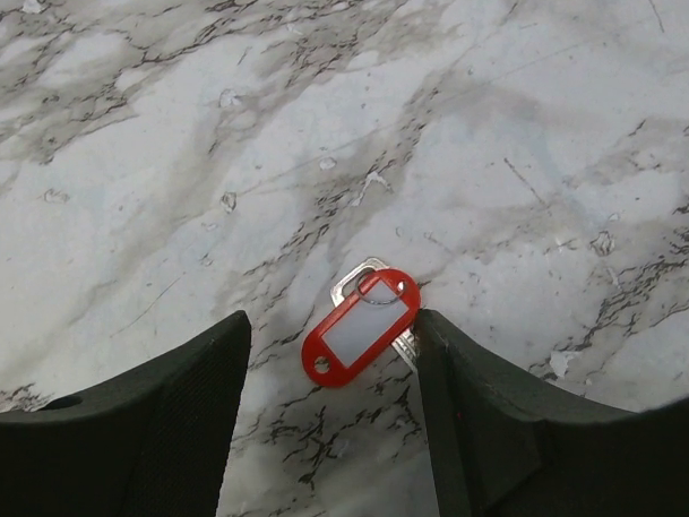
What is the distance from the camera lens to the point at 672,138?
0.501 ft

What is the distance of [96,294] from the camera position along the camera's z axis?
17.7 cm

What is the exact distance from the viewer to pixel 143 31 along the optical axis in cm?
20.4

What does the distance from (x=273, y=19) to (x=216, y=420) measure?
0.17 metres

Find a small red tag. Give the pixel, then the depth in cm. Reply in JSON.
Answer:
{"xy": [358, 328], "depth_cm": 15.1}

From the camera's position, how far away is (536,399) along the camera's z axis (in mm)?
73

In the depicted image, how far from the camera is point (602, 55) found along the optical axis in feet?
0.54

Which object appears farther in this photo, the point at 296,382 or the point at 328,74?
the point at 328,74

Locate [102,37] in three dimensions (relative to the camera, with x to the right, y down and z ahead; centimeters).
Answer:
(-11.2, -10.2, 20.7)

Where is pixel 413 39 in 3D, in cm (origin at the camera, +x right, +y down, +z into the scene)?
(2.8, -8.9, 17.9)

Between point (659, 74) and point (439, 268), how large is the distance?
10.8 centimetres

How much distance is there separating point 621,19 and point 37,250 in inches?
9.86

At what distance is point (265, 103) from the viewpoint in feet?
0.60

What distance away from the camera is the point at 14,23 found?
21.8 cm

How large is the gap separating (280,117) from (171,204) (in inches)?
2.22

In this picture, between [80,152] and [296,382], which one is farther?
[80,152]

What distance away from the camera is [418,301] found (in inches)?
5.98

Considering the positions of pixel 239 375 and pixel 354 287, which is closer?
pixel 239 375
